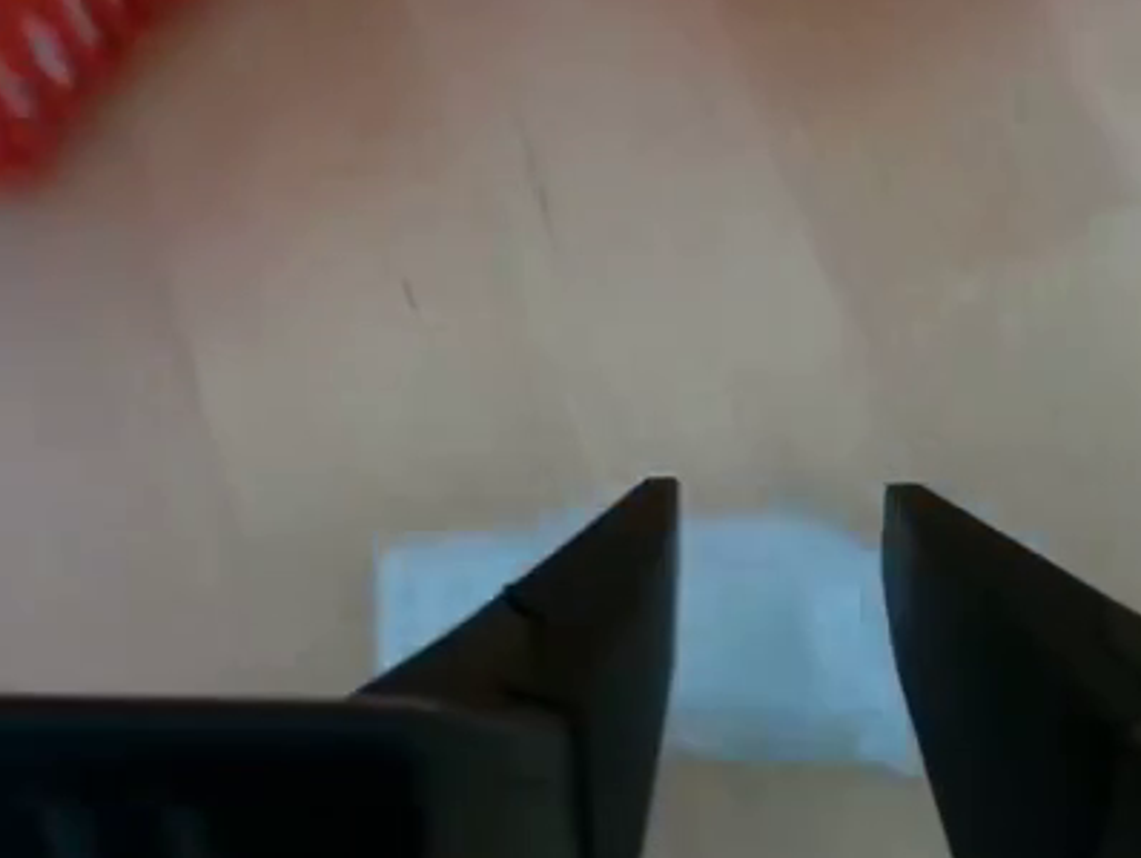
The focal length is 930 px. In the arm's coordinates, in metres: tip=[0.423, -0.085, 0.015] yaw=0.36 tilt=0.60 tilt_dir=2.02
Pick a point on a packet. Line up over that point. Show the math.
Packet: at (769, 647)
Where the gripper would land: (766, 541)
Gap right in the picture ≈ 0.001 m
Gap up in the picture ≈ -0.014 m
Picture right, in the arm's axes = (cos(yaw), sin(yaw)) = (cos(0.36), sin(0.36)) = (0.936, 0.352)
Picture up, in the arm's axes = (-sin(yaw), cos(yaw)) = (-0.352, 0.936)
Move = gap right · picture right + gap up · picture up = 0.001 · (0.936, 0.352) + (-0.014) · (-0.352, 0.936) = (0.006, -0.013) m
Goal = tip + move = (0.423, -0.085) + (0.006, -0.013) = (0.429, -0.098) m
Distance to move = √(0.006² + (-0.013)²) = 0.014 m
Lined up already (within 0.02 m)? 0.014 < 0.02, so yes
